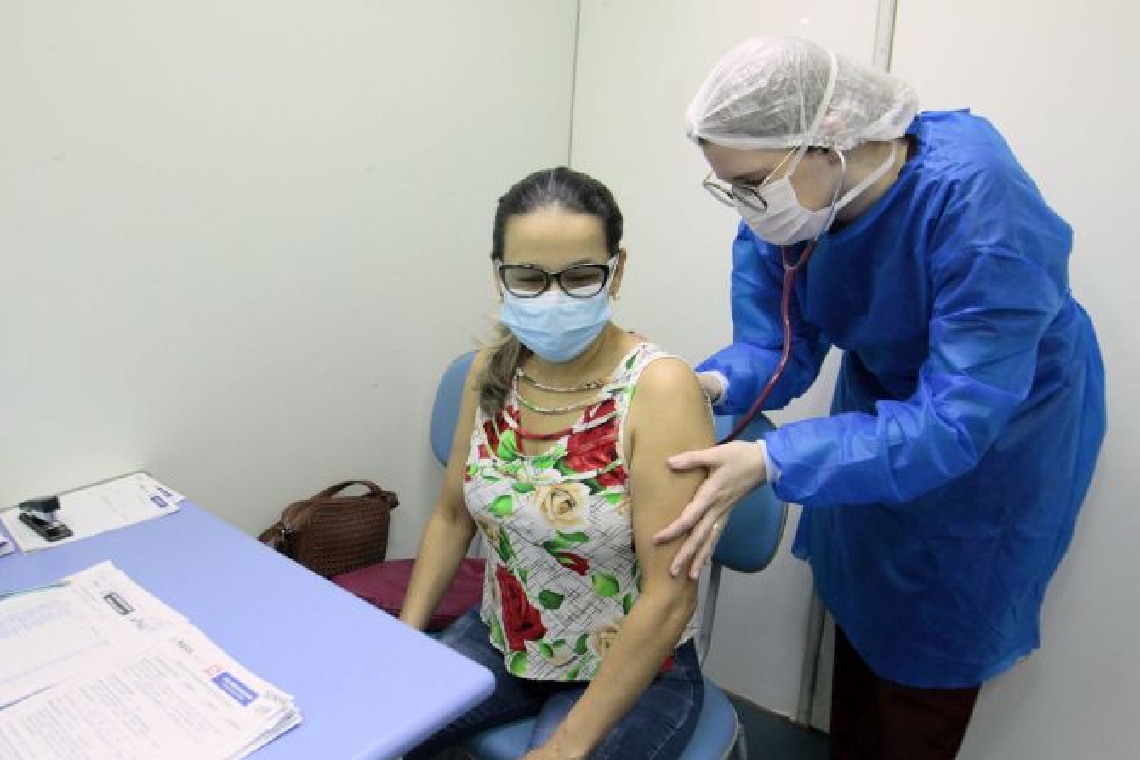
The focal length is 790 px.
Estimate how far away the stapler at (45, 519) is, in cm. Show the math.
Opposite edges: (34, 498), (53, 543)
Actual size ≈ 7.8 cm
Apparent size = √((53 − 34)² + (543 − 498)²) = 49 px
Distance = focal length × actual size ÷ apparent size = 790 × 7.8 ÷ 49 = 125.8 cm
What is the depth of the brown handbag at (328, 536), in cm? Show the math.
Opposite edges: (260, 541), (397, 495)
Actual size ≈ 31.5 cm
Apparent size = √((397 − 260)² + (541 − 495)²) = 145 px
Distance = focal length × actual size ÷ apparent size = 790 × 31.5 ÷ 145 = 171.6 cm
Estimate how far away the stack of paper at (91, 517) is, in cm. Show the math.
Opposite edges: (8, 535), (171, 488)
Actual size ≈ 29.1 cm
Apparent size = √((171 − 8)² + (535 − 488)²) = 170 px
Distance = focal length × actual size ÷ apparent size = 790 × 29.1 ÷ 170 = 135.2 cm
